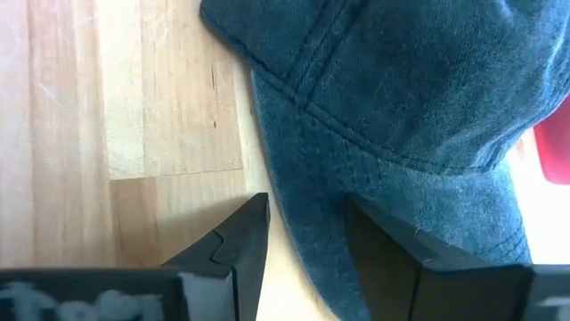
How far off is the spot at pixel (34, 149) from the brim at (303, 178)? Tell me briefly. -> The brim at (303, 178) and the spot at pixel (34, 149) sit about 8cm from each other.
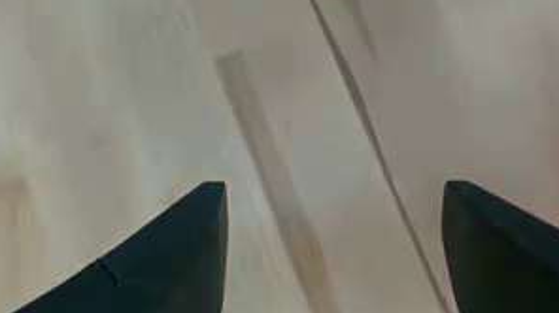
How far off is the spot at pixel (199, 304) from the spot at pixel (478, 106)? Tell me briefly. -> The spot at pixel (478, 106) and the spot at pixel (199, 304) sit about 17cm from each other.
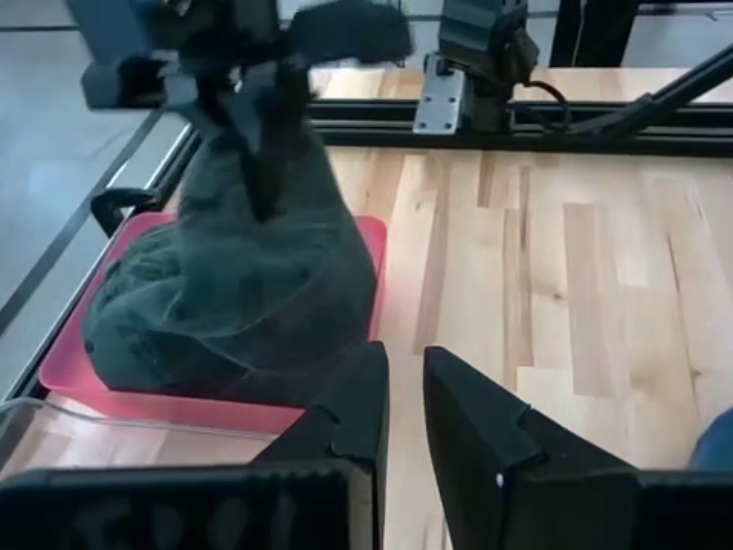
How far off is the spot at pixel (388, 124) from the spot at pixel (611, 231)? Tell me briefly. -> The spot at pixel (611, 231) and the spot at pixel (388, 124) sit about 29cm from each other.
